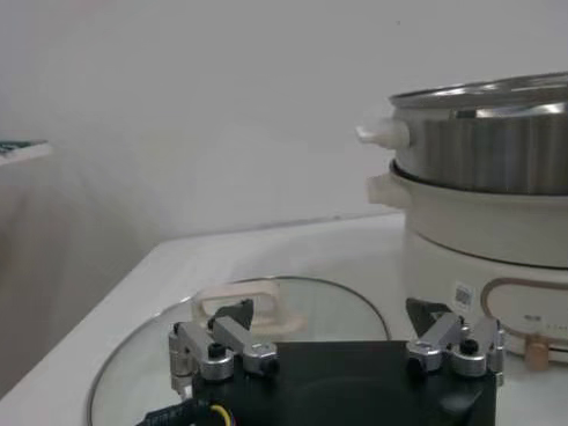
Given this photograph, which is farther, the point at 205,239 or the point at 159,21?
the point at 205,239

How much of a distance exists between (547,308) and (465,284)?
6.3cm

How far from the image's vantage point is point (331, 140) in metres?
0.670

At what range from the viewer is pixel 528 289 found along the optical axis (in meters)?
0.279

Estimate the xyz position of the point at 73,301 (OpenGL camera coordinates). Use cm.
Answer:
(-43.6, -18.4, -81.6)

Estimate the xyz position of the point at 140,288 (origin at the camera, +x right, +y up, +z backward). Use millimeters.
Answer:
(-207, -110, -564)

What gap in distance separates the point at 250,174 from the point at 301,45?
235 mm

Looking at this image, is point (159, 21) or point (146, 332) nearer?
point (146, 332)

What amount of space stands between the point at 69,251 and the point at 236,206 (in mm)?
352

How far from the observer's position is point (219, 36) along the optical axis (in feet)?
2.083

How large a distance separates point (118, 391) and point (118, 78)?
0.521m

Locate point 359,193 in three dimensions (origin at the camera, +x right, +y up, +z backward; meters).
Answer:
(0.140, 0.035, -0.695)

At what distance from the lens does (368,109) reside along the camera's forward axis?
648 mm

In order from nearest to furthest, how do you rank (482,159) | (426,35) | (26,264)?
1. (482,159)
2. (426,35)
3. (26,264)

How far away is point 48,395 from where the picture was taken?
1.226 feet

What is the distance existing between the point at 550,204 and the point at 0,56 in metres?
0.829

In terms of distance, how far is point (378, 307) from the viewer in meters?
0.419

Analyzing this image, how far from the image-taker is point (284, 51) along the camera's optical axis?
63.3cm

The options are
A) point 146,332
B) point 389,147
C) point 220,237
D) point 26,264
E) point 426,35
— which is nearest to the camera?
point 389,147

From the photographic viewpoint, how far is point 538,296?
275 mm

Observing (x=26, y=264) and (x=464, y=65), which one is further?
(x=26, y=264)

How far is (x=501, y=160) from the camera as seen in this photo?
10.35 inches

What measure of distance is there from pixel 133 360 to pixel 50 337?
581 mm
